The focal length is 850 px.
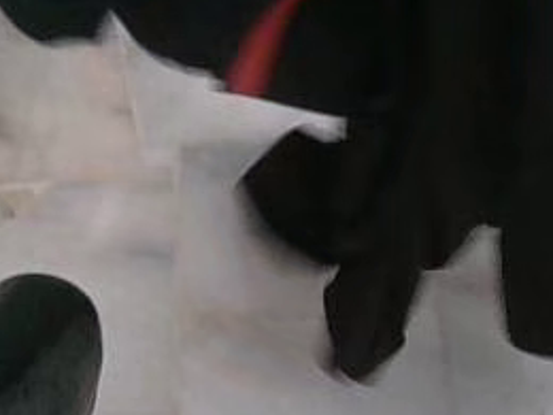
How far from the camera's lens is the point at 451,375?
0.811 metres

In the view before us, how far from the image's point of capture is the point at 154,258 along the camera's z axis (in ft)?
2.974

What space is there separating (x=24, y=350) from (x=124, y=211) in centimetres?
86.7

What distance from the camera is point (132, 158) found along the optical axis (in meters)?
0.962

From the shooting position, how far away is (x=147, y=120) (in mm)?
981

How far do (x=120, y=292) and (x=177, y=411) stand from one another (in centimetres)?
14.5

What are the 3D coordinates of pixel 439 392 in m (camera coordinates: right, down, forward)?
(0.157, 0.180, 0.805)

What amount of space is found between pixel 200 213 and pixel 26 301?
0.836 meters

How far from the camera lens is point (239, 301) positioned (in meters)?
0.873

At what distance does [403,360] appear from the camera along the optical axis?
823mm

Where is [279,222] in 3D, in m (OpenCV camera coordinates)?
(0.003, 0.017, 0.895)

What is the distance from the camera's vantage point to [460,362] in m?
0.815

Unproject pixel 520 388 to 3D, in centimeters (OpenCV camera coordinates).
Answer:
(23.4, 17.4, 79.7)

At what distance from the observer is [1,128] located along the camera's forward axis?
3.275 feet

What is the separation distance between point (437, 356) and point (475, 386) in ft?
0.154

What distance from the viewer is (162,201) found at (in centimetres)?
93.5
